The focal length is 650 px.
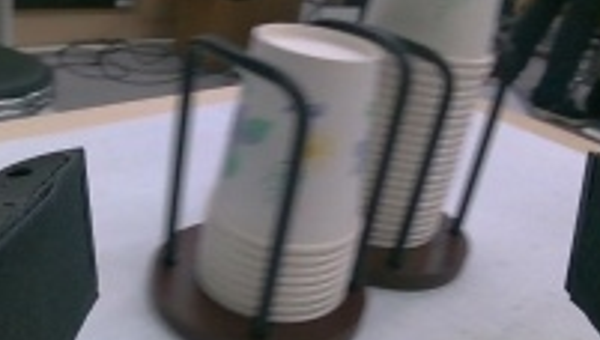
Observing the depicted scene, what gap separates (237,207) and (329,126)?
5.4cm

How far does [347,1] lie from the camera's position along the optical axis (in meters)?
2.480

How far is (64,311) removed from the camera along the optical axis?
0.301 feet

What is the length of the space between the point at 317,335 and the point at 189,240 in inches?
3.49

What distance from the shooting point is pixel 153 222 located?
0.369m

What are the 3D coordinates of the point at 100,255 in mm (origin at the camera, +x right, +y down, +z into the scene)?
(-103, 44, 328)

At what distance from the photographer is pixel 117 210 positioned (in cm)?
37.2

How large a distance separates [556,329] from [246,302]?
171mm

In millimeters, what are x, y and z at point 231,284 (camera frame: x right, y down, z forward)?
(-31, 52, 289)

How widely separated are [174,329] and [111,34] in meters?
2.758

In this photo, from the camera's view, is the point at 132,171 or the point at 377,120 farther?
the point at 132,171

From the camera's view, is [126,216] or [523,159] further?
[523,159]

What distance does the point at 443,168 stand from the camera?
1.165 ft

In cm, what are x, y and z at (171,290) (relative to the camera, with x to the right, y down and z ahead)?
(-5.9, 5.6, 29.4)

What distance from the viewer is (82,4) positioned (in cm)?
270.4

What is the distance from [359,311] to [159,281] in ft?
0.313

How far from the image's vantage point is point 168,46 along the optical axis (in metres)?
2.965

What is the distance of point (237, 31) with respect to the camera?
8.933 feet

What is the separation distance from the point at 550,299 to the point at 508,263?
0.118 ft

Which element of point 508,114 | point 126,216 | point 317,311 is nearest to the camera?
point 317,311

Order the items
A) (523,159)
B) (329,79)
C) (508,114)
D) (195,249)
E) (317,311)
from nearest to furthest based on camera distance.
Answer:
(329,79), (317,311), (195,249), (523,159), (508,114)

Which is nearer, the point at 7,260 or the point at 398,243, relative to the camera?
the point at 7,260

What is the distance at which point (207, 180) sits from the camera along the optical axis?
1.408 feet
